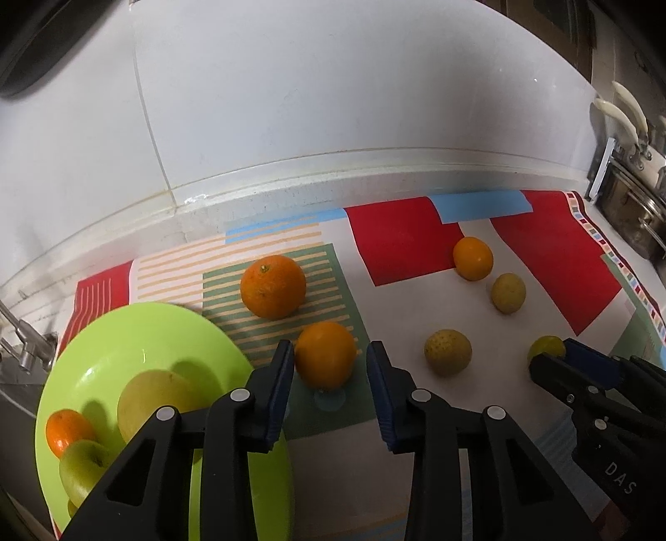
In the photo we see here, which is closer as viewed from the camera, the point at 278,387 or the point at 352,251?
the point at 278,387

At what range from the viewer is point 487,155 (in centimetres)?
23.5

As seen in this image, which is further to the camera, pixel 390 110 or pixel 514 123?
pixel 514 123

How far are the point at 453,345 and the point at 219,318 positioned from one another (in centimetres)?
14.8

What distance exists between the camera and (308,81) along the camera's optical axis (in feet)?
0.498

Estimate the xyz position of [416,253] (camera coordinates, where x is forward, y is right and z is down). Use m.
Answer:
(0.195, 0.069, -0.023)

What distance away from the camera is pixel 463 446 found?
0.062m

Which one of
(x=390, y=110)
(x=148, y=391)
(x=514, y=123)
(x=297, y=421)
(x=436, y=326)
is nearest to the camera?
(x=148, y=391)

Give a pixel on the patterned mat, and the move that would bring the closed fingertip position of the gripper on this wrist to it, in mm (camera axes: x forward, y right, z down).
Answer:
(348,423), offset (-13, 10, 38)

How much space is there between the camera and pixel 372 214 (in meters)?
0.215

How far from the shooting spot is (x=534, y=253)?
0.196 m

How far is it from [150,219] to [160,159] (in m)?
0.057

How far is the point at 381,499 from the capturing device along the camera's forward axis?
3.49 inches

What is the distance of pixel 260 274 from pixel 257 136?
0.117m

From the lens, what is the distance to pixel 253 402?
74 millimetres

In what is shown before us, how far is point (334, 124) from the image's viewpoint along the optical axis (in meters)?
0.185

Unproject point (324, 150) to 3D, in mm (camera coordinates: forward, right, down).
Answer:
(201, -5, -115)

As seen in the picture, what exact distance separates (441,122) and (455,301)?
0.580ft
